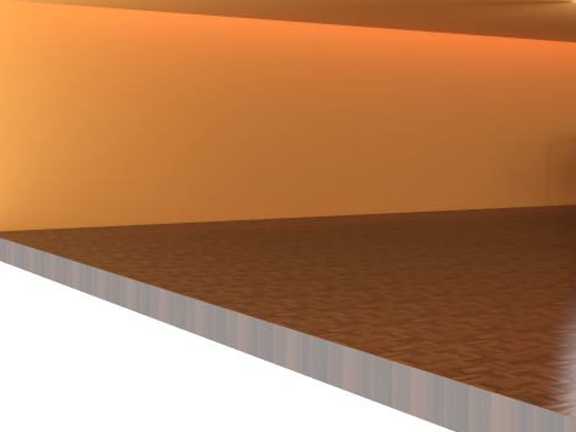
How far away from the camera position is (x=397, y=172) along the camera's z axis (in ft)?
33.7

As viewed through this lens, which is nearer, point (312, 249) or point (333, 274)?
point (333, 274)

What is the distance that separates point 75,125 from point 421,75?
3496mm

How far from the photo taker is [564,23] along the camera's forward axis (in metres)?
8.84

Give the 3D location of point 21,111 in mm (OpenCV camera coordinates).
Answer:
(-2049, -806, 8380)

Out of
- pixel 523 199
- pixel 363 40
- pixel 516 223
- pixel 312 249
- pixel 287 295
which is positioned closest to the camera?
pixel 287 295

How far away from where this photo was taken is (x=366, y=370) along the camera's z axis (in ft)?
13.0

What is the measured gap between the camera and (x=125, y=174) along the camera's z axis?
885 centimetres

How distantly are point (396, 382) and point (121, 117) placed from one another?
545 centimetres

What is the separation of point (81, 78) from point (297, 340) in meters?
4.81

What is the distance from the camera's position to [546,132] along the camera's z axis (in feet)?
36.8

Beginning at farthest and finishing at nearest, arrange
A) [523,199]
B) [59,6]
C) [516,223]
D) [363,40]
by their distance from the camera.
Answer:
[523,199], [363,40], [516,223], [59,6]

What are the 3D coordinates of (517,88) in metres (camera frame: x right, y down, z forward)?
(2.38, -1.32, 10.97)

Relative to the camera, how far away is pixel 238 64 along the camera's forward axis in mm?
9296

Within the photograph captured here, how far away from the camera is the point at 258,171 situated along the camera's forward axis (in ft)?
31.1

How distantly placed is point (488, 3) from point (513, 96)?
11.9 feet

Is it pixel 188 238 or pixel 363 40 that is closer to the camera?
pixel 188 238

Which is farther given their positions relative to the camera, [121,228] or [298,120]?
[298,120]

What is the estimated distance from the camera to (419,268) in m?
6.30

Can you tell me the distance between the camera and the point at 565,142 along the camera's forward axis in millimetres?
11384

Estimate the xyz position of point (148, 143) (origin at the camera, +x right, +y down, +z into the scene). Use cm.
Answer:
(-115, -60, 893)

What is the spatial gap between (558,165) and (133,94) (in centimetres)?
488

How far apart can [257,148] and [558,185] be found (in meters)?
3.72
